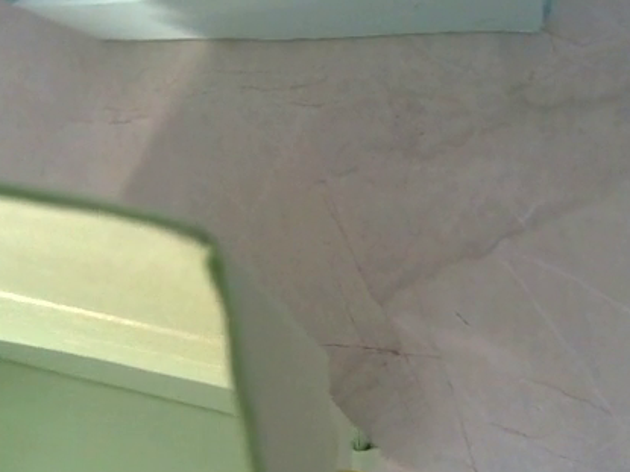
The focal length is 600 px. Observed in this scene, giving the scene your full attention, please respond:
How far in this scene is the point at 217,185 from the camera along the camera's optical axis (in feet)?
0.669

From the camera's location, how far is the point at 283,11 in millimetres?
166

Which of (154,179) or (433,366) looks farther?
(154,179)

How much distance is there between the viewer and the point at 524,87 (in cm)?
16.8

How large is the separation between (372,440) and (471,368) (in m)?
0.041

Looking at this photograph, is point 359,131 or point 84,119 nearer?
point 359,131

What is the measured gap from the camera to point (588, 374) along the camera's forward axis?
0.542 feet

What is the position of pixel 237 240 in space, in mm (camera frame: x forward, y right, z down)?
(202, -26, 2)

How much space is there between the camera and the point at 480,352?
0.577 ft

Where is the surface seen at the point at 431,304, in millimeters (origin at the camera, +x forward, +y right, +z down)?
(180, 35, 21)

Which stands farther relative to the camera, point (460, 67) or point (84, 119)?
point (84, 119)

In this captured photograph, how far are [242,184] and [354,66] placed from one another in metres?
0.052

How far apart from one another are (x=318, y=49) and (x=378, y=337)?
9.2cm

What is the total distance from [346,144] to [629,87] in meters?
0.078

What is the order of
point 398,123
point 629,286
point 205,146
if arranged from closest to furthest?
point 629,286 < point 398,123 < point 205,146

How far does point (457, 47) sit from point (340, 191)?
53 millimetres

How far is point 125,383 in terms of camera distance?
198mm

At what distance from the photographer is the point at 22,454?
0.656ft

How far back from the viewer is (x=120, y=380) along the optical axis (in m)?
0.196

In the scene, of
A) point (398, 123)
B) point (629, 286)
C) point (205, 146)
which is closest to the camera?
point (629, 286)

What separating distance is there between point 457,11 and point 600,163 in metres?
0.055

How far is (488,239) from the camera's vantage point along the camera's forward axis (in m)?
0.173

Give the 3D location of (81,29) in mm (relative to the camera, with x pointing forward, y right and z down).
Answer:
(202, -78, -68)
